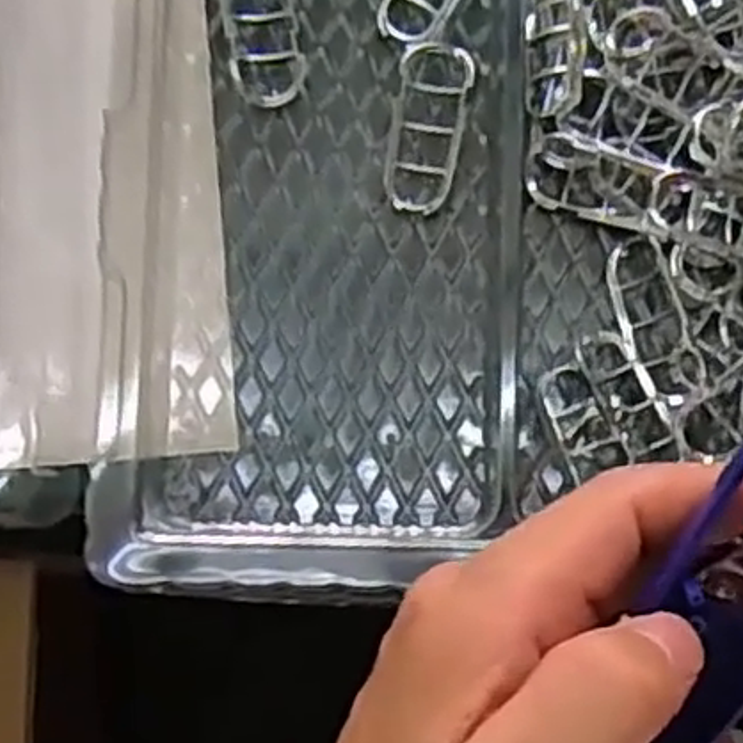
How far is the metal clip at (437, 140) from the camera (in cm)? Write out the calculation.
Opposite edges: (444, 41), (409, 216)
Physical span ≈ 5.4 cm
Span in pixels = √((444 - 409)² + (216 - 41)²) = 178 px
Focal length ≈ 1140 px
Depth = focal length · physical span / span in pixels = 1140 · 5.4 / 178 = 34.6 cm
